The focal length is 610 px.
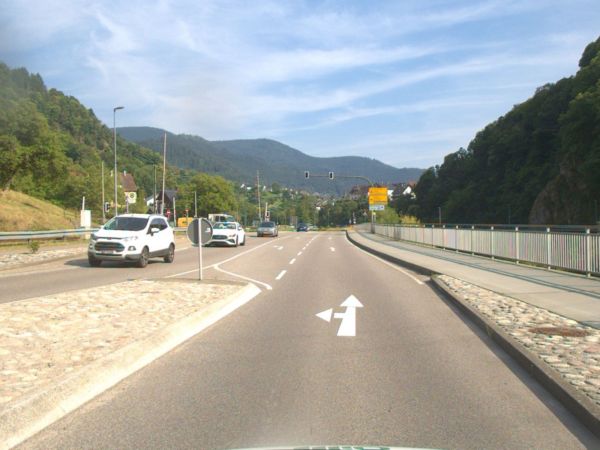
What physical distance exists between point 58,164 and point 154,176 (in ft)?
44.1

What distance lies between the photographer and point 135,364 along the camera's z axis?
6.13 m

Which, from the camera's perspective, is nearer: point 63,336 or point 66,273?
point 63,336

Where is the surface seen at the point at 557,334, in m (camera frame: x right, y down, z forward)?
(3.20, 1.30, 7.49)

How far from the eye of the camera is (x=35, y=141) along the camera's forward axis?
5614 cm

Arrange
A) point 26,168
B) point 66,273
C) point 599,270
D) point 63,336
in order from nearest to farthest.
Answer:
point 63,336 < point 599,270 < point 66,273 < point 26,168

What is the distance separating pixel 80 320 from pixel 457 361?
15.5 ft

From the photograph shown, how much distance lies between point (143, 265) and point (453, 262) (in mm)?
10141

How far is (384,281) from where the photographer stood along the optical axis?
51.9 feet

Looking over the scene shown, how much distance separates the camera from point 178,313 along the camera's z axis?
8.73 metres

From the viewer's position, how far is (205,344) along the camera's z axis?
23.8ft

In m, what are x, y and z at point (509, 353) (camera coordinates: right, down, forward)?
(2.50, 1.47, 7.21)

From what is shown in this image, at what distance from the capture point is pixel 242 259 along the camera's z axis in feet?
77.4

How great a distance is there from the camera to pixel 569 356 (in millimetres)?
6359

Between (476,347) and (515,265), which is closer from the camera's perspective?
(476,347)

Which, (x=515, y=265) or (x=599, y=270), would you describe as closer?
(x=599, y=270)

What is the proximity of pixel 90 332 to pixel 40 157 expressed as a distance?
53389mm

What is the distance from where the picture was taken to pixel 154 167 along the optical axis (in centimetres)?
6886

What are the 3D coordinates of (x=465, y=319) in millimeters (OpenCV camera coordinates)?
(2676, 1460, 9785)

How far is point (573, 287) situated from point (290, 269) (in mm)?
9253

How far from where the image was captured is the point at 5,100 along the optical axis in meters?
54.1

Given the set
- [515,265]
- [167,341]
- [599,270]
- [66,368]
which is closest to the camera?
[66,368]

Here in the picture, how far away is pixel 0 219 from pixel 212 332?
134 ft
